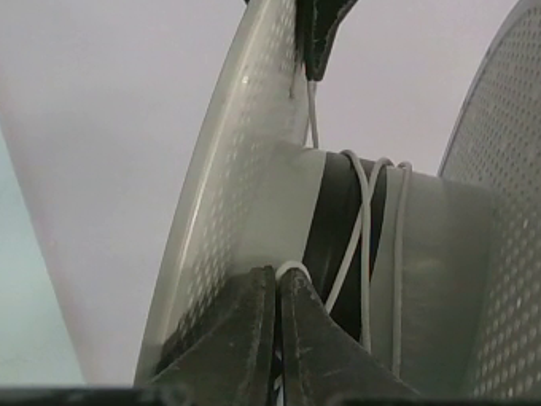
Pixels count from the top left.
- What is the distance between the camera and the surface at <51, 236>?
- About 649 mm from the camera.
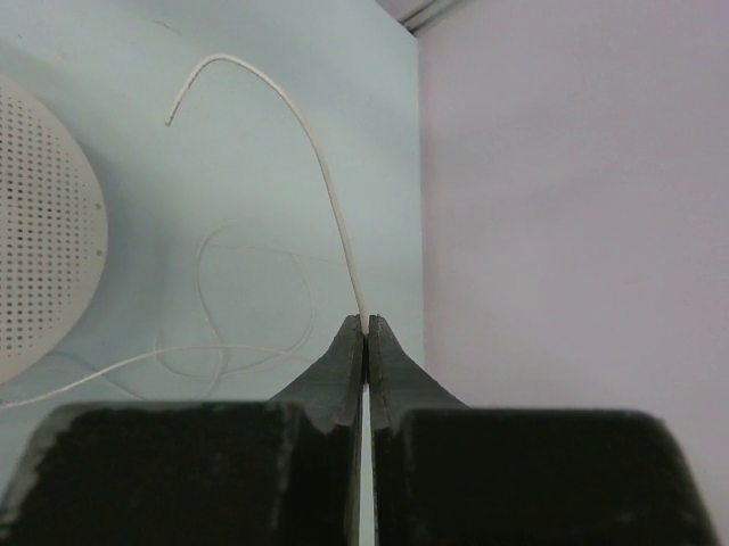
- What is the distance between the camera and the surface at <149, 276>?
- About 361 mm from the camera.
